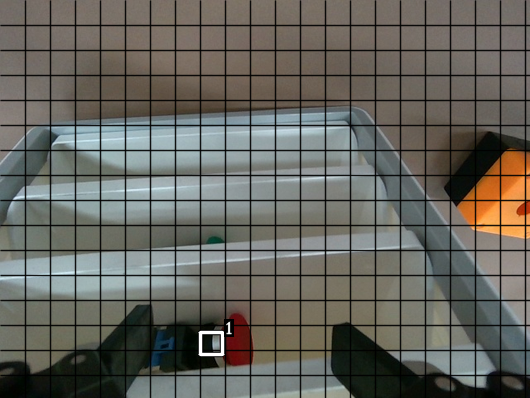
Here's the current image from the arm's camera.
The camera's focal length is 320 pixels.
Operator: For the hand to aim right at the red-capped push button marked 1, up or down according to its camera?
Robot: down
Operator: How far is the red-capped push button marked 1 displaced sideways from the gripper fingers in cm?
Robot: left: 2.6 centimeters
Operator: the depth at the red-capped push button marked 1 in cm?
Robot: 20.8 centimeters
